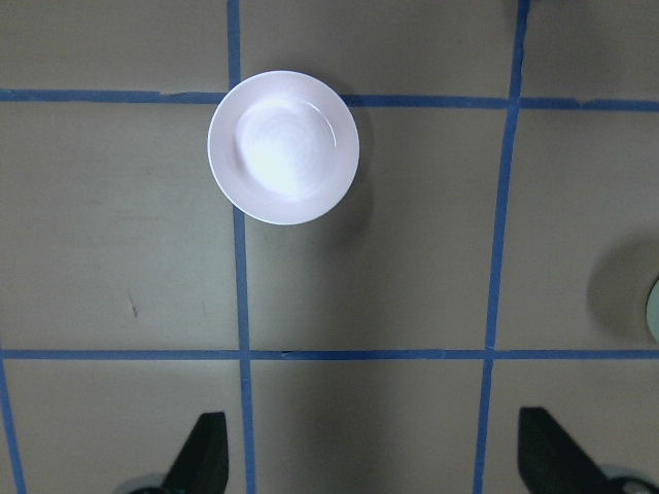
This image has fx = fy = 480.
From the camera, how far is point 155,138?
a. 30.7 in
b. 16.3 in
b
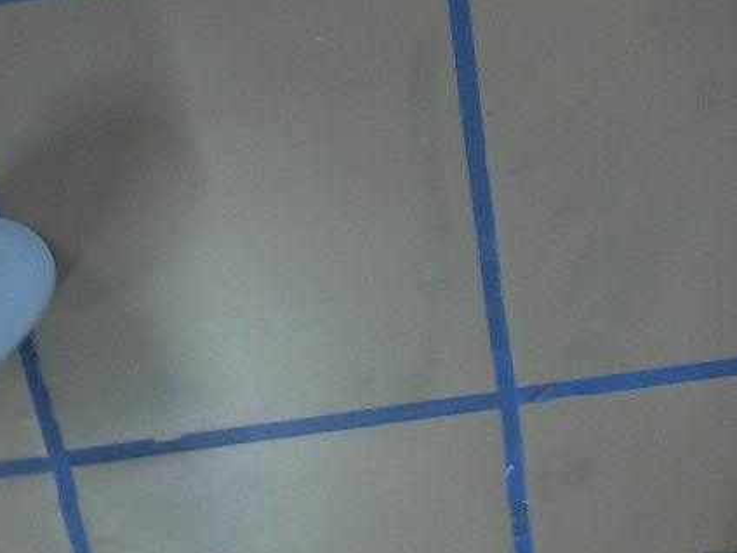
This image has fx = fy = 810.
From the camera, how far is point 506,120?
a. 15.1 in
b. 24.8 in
a
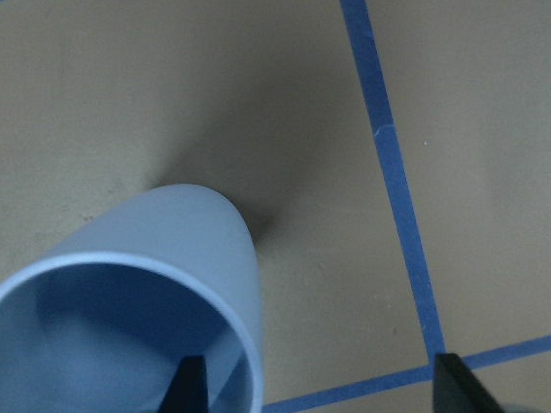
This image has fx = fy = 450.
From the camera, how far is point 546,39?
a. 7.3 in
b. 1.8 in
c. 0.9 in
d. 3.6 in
a
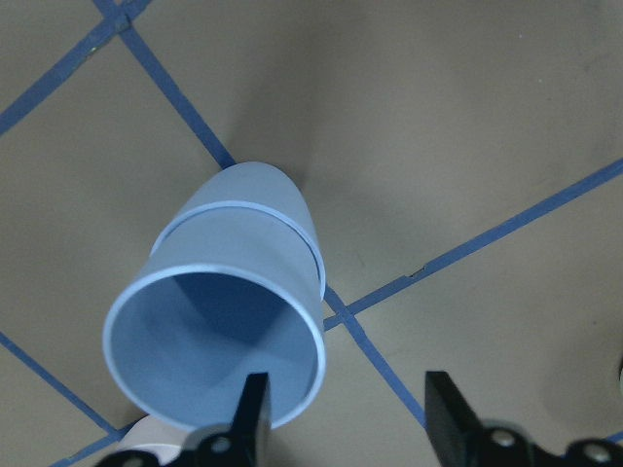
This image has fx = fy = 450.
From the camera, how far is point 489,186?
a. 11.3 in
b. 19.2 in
a
